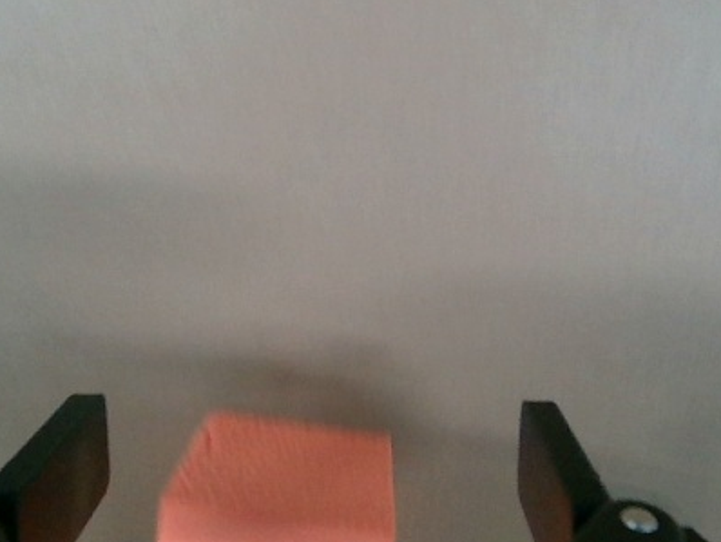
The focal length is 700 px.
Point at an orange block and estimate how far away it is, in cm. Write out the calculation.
Pixel: (281, 506)
Opposite edges: (160, 504), (395, 504)
Size in pixels = 395 − 160 = 235 px
Real size ≈ 5.8 cm
Distance from the camera = focal length × real size ÷ size in pixels = 700 × 5.8 ÷ 235 = 17.3 cm
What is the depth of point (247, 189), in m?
0.222
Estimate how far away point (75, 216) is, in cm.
22.4
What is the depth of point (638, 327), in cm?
22.3
